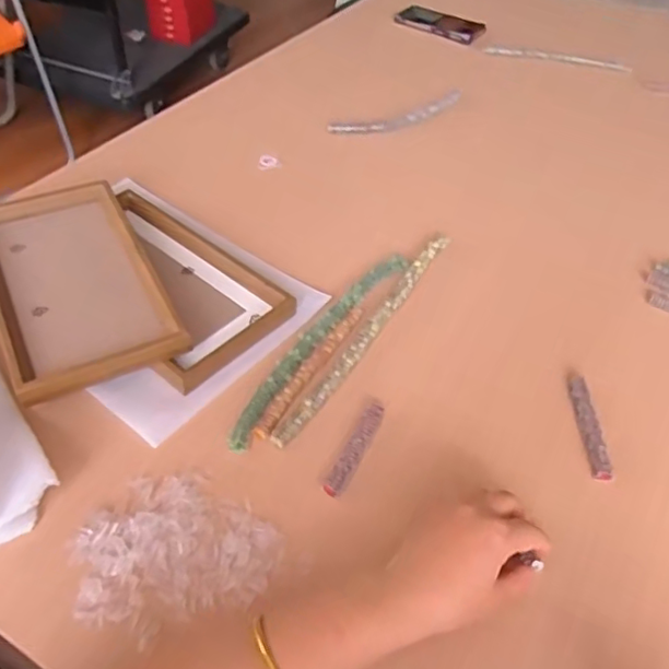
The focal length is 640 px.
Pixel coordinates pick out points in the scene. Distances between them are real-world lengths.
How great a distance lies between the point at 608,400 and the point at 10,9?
1818 mm

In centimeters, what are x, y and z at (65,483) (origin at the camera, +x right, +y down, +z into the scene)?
(-21.3, 11.8, 50.9)

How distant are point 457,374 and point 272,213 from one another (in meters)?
0.32

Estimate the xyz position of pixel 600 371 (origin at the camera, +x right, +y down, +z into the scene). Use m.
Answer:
(0.260, 0.036, 0.631)

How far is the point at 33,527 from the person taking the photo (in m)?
0.48

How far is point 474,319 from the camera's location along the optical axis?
682 millimetres

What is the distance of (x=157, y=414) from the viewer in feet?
1.83

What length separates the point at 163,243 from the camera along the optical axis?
0.69 m

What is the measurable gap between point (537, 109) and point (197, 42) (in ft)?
5.23

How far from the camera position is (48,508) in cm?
49.4

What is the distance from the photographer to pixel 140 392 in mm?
571

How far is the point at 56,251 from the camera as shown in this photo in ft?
2.13

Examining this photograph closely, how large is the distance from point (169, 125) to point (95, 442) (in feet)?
1.62

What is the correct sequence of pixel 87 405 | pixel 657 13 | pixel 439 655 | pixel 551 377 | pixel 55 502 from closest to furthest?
pixel 439 655, pixel 55 502, pixel 87 405, pixel 551 377, pixel 657 13

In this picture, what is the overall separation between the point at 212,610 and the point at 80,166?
58.1 centimetres

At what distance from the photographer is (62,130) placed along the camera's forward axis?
1965 mm

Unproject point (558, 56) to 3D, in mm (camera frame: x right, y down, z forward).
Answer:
(385, -479, 1110)

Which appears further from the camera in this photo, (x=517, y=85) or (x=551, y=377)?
(x=517, y=85)

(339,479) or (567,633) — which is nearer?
(567,633)

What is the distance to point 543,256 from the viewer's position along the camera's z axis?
2.426 feet

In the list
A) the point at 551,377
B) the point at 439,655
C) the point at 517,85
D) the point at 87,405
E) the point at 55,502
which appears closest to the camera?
the point at 439,655

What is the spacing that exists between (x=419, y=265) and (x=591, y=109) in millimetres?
469

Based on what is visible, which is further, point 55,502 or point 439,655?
point 55,502
